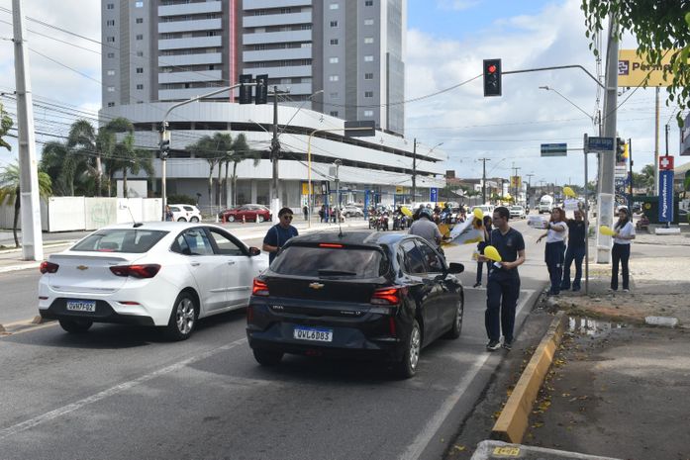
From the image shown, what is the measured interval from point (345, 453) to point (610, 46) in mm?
15311

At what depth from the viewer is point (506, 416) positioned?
501 cm

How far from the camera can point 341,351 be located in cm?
636

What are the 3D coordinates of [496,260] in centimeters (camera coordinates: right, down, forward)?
(173, 35, 748)

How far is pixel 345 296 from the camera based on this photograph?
6.45 m

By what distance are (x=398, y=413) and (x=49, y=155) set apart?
56157mm

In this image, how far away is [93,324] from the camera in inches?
375

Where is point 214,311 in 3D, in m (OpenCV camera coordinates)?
(-1.83, 1.14, 9.18)

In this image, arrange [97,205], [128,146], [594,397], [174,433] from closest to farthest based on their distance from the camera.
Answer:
[174,433], [594,397], [97,205], [128,146]

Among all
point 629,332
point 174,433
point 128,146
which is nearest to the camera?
point 174,433

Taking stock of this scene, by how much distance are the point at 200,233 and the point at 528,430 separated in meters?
5.53

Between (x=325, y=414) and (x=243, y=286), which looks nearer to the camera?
(x=325, y=414)

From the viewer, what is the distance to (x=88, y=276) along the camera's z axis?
792 cm

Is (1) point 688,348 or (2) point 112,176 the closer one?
(1) point 688,348

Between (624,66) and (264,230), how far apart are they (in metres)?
25.3

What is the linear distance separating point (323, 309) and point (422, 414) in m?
1.41

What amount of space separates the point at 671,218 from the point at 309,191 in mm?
25337

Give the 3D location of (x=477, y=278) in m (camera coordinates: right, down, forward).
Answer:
(2.95, 1.08, 14.58)

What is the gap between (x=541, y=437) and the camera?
5.16 m

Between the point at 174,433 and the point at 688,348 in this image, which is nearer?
the point at 174,433

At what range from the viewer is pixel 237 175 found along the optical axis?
78625 millimetres

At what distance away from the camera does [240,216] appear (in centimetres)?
5909

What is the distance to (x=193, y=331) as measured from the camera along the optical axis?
890 cm
